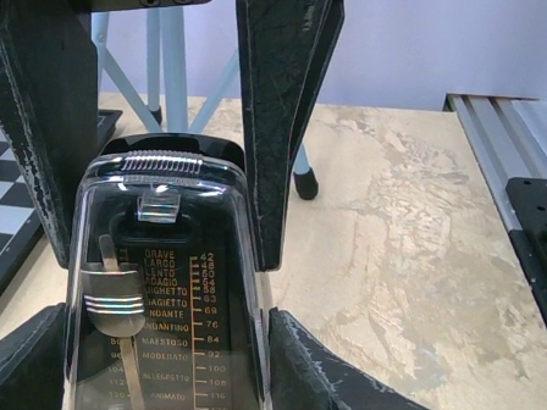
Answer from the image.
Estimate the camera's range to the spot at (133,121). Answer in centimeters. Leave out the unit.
59.9

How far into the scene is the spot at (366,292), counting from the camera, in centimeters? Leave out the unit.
38.4

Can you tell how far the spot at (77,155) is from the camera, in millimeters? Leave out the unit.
135

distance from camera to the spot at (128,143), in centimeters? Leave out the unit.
12.3

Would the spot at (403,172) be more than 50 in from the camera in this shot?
No

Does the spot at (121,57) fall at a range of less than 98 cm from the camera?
Yes

